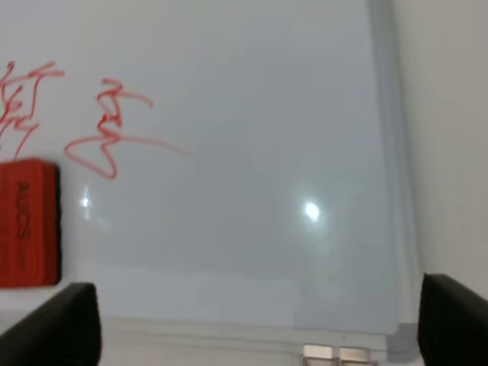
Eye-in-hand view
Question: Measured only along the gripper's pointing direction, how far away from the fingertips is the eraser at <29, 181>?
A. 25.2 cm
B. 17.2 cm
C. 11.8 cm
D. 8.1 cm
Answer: A

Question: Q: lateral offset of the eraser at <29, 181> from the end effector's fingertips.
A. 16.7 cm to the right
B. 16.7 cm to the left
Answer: B

